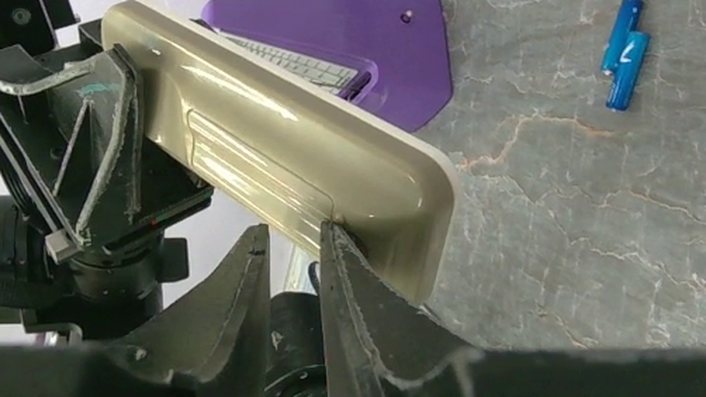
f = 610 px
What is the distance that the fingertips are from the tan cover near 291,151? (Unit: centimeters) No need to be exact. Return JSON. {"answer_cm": 2}
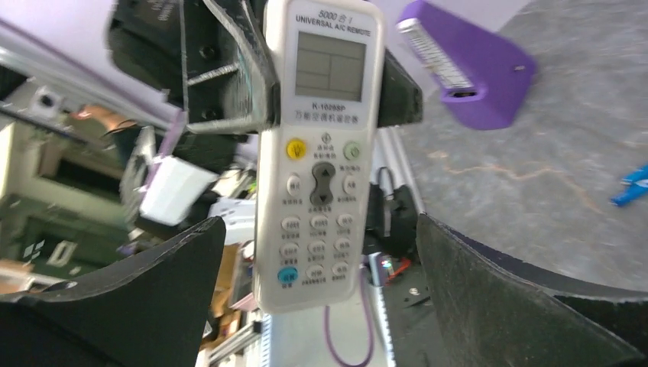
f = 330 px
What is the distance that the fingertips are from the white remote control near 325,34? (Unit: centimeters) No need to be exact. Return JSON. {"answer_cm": 8}
